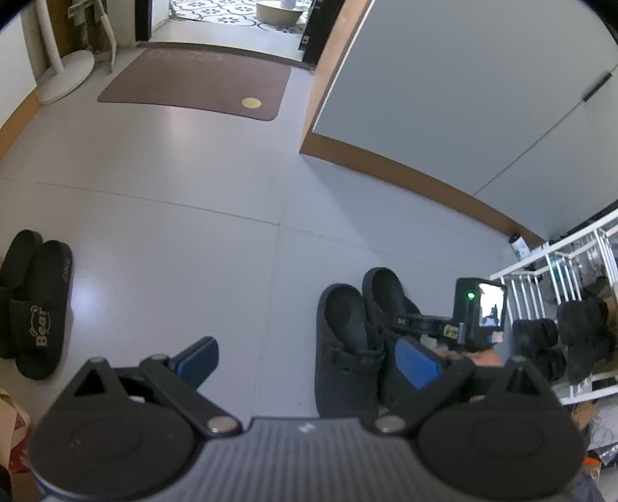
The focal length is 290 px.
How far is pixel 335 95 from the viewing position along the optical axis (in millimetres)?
513

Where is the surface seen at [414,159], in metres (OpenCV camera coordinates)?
(0.272, -0.287, 0.647)

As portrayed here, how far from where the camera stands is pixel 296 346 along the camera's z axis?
1.728 ft

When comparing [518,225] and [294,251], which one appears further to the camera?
[518,225]

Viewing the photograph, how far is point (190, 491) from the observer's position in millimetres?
38

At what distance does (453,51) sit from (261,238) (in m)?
0.551

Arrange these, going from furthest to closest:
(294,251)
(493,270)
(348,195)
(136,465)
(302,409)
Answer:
(493,270), (348,195), (294,251), (302,409), (136,465)

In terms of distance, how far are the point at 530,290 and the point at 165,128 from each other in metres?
1.272

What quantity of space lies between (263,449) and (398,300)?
54.6 cm

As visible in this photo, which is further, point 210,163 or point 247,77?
point 247,77

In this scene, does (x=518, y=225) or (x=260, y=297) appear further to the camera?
(x=518, y=225)

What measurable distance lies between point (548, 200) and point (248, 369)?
3.185 feet

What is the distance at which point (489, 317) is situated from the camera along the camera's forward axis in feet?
0.855

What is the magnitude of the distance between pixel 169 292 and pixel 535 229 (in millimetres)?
1144

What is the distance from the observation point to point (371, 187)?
72.8cm

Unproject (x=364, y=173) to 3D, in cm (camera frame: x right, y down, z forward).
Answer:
(15.4, -27.2, 73.3)

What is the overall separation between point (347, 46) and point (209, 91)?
19.12 inches

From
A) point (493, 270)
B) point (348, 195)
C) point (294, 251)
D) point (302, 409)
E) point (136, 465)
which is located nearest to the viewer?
point (136, 465)

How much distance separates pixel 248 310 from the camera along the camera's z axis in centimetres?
52.5

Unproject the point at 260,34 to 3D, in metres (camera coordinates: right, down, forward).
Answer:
(-0.200, -1.022, 0.896)

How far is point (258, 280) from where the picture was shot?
552mm

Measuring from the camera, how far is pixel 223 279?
0.531 meters

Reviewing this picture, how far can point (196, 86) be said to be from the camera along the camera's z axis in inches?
27.50
